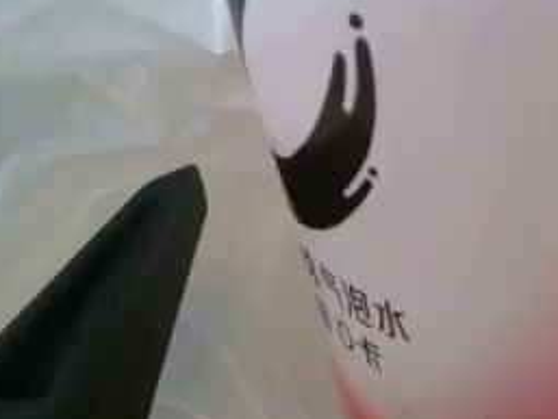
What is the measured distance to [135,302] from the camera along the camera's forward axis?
0.097 metres

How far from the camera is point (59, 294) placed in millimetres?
95

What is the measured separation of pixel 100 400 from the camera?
86 millimetres

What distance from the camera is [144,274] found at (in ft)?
0.331
